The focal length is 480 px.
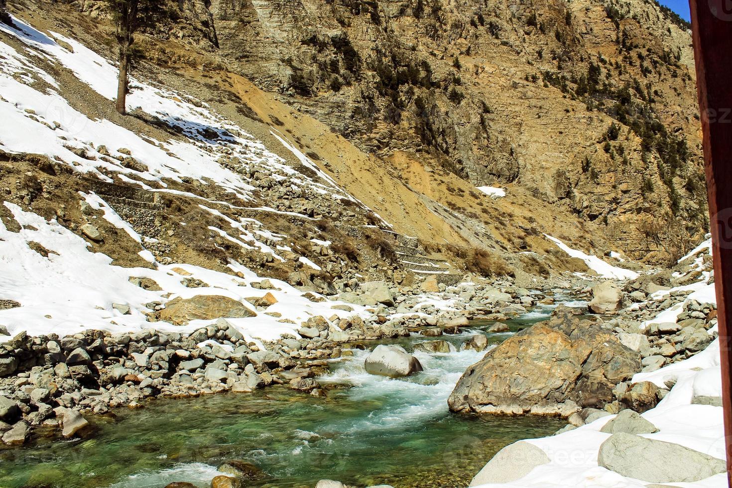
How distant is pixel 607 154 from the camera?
64562 millimetres

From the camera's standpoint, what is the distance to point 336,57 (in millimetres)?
58750

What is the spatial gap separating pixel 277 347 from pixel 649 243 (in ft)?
189

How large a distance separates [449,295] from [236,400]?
54.9 feet

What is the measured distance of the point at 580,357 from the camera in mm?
10609

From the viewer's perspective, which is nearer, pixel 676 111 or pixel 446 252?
pixel 446 252

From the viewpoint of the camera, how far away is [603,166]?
210ft

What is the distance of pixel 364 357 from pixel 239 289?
666 centimetres

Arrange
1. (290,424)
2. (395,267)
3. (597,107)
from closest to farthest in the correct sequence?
(290,424) → (395,267) → (597,107)

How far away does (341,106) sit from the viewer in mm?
53719

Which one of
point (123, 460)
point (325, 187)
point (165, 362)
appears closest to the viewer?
point (123, 460)

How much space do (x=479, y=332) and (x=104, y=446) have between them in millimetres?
13603

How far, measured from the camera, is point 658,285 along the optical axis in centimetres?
2336

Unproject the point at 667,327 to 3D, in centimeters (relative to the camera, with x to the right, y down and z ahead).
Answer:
(796, 222, 1266)

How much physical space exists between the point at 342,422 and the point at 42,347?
6.74 metres

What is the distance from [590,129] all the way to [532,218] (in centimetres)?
2088

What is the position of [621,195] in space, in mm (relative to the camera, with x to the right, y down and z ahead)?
(33236, -6258, 62344)

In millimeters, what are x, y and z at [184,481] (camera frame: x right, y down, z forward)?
(-2709, 3551, 7164)

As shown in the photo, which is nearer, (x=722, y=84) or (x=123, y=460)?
(x=722, y=84)

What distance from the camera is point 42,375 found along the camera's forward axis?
9859 millimetres

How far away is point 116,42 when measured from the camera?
4434 cm

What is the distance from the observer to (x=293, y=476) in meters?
7.43

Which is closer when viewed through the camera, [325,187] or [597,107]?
[325,187]
